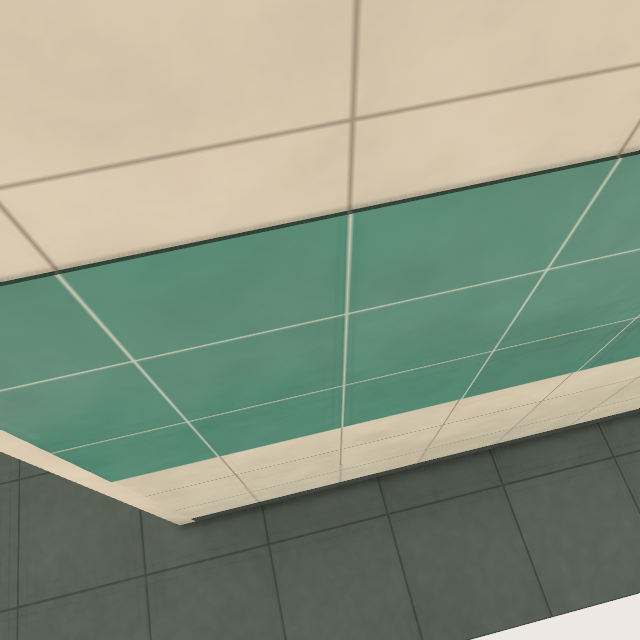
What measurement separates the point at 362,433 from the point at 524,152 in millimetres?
998

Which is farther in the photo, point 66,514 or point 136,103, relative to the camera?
point 66,514

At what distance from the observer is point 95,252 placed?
531mm

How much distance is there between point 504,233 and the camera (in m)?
0.671

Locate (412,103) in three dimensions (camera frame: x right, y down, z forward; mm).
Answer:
(77, -181, 456)

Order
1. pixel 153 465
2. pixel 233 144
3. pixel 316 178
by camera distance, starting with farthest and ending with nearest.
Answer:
pixel 153 465 > pixel 316 178 > pixel 233 144

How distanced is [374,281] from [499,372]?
618 millimetres

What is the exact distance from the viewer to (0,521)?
204.6 cm

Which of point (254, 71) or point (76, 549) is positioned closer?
point (254, 71)

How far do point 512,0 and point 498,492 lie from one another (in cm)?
194.6

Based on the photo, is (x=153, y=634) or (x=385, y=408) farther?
(x=153, y=634)

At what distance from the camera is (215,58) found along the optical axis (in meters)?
0.378

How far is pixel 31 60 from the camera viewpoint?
1.145ft

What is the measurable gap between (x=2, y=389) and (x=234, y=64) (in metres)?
0.570

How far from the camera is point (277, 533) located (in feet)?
6.569

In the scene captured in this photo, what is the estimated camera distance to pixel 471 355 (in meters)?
1.055

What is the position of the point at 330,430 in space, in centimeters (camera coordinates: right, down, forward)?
(2.6, 26.8, 132.5)

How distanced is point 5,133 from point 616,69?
1.637ft

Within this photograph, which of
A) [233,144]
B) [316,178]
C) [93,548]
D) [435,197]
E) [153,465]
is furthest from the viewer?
[93,548]

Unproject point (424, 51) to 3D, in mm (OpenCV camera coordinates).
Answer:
(79, -203, 413)

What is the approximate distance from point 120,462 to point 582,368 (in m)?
1.094

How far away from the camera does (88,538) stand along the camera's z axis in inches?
79.20

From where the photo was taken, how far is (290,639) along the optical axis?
185.2 centimetres
